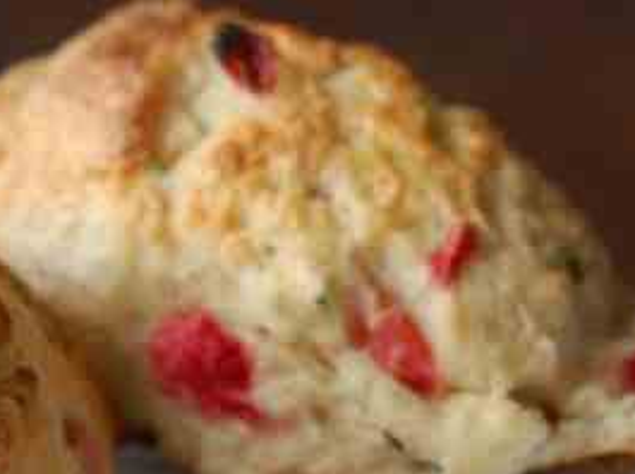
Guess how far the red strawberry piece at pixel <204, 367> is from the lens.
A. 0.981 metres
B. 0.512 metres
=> B. 0.512 metres
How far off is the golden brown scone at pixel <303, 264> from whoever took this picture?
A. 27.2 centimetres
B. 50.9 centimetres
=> B. 50.9 centimetres
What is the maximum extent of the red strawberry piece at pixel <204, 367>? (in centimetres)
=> 1.6 centimetres
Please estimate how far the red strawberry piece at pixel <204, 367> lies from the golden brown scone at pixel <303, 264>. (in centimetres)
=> 1.6 centimetres
